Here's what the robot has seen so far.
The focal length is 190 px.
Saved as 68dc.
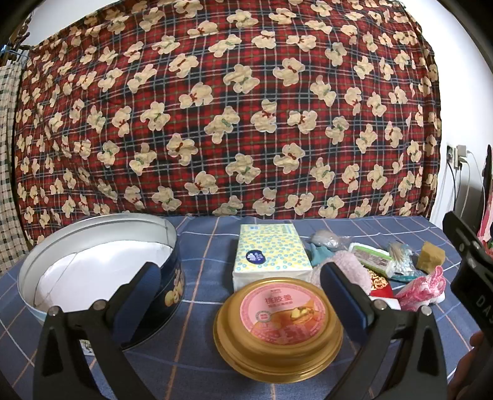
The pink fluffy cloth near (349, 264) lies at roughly 19.6 centimetres from the camera.
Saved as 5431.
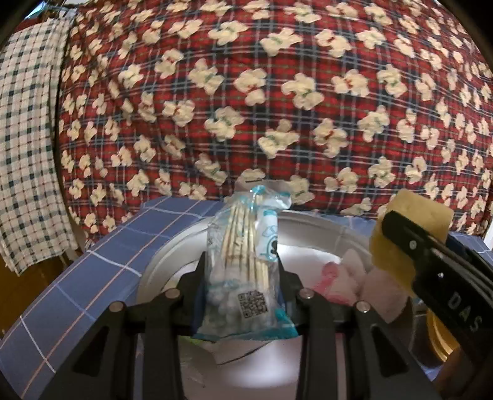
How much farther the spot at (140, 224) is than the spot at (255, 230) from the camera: 23.5 centimetres.
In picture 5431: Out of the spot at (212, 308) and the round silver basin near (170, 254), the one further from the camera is the round silver basin near (170, 254).
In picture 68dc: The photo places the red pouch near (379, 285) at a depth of 19.0 centimetres.
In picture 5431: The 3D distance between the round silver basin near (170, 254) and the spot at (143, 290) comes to 6.7 centimetres.
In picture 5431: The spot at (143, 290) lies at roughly 13.0 centimetres from the camera.
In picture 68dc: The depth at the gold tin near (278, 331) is 12.0 centimetres.
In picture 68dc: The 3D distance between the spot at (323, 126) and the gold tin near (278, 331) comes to 43.4 centimetres.
